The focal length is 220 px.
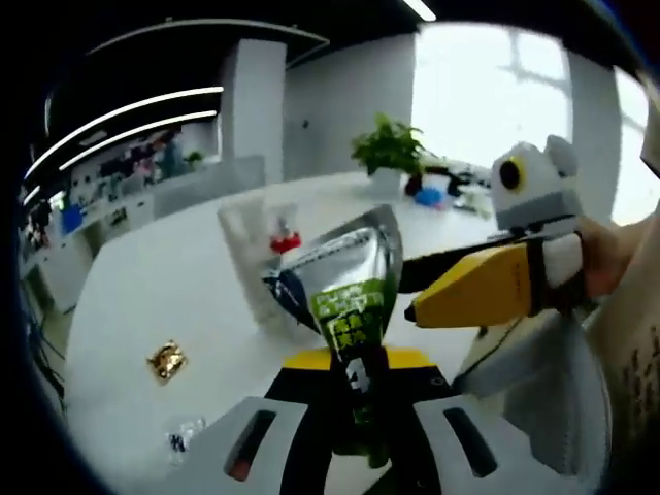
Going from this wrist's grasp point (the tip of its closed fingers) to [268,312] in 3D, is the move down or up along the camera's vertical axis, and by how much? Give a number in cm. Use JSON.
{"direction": "down", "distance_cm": 2.7}

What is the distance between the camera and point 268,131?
7.678 feet

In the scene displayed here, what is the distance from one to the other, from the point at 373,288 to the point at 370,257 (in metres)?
0.025

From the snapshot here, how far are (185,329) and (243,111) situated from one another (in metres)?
2.672

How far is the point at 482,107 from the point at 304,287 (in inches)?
91.67

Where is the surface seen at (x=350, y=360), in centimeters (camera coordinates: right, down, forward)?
(-0.1, 4.8, 9.0)

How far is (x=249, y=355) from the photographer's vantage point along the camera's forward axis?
24.8cm

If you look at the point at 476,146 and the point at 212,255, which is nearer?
the point at 212,255

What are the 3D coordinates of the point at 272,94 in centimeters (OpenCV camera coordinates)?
(-99.0, -200.8, 208.6)

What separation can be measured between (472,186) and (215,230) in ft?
3.901

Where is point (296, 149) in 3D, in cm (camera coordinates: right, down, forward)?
(-84.6, -161.5, 302.8)

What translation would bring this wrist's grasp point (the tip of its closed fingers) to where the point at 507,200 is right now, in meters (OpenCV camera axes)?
(0.124, -0.092, 0.010)

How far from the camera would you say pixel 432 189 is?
2.764ft

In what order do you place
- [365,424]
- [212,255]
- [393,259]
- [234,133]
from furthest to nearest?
1. [234,133]
2. [212,255]
3. [393,259]
4. [365,424]

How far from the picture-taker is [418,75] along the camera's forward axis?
5.493 feet

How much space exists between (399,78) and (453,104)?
67.2 centimetres

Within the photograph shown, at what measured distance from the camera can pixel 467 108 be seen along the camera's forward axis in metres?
1.561

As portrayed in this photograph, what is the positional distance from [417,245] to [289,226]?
14.67 inches

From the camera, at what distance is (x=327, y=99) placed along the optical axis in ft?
7.866

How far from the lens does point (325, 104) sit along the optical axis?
8.018 ft

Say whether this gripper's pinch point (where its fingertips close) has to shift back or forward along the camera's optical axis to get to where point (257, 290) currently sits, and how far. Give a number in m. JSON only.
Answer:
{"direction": "forward", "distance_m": 0.121}

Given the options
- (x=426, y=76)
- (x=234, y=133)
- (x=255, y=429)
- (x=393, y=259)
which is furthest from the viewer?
(x=234, y=133)

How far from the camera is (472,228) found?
26.60 inches

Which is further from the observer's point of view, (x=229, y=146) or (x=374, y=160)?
(x=229, y=146)

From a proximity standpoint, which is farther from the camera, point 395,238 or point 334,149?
point 334,149

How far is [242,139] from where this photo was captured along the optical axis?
2.140 metres

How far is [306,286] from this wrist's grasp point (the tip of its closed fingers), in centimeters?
4.1
